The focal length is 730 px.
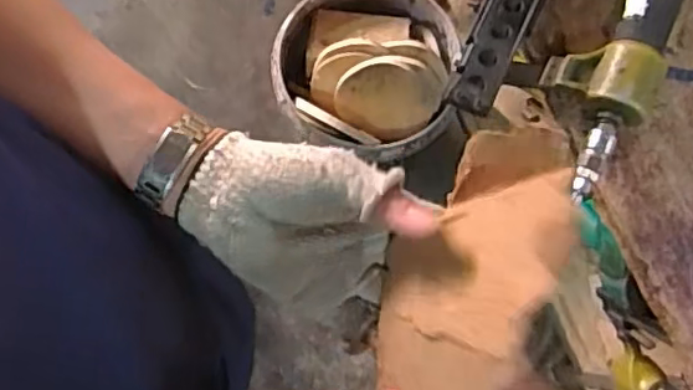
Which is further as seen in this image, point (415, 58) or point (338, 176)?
point (415, 58)

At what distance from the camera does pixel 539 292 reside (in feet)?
1.058

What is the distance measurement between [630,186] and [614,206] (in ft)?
0.073

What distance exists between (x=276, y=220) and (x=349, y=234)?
0.043 meters

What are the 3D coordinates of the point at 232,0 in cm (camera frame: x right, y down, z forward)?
(-22.8, -39.0, 141.7)

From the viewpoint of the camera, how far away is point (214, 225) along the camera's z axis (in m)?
0.385

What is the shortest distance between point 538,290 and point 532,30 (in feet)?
1.293

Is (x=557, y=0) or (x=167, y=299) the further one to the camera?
(x=557, y=0)

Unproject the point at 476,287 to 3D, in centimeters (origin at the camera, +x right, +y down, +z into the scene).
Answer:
(5.9, 4.2, 34.8)

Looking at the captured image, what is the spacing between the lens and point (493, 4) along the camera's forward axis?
65.6cm

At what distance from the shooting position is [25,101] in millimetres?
376

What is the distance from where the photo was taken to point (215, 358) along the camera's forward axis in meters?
0.460

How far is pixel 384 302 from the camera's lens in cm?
39.0

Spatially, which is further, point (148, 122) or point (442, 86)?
point (442, 86)

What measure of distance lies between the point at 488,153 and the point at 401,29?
2.592ft

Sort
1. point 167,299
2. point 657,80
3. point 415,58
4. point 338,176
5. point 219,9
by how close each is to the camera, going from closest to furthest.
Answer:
point 338,176
point 167,299
point 657,80
point 415,58
point 219,9

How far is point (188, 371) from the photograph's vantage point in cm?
42.2

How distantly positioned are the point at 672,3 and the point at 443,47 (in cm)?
55.3

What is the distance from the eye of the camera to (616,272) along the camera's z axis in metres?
0.743

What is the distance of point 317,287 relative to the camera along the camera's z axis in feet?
1.311

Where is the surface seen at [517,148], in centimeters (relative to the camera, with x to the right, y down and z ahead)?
(9.2, -2.6, 40.2)

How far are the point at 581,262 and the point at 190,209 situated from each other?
2.996ft

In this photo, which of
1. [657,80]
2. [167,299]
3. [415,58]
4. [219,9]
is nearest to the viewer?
[167,299]
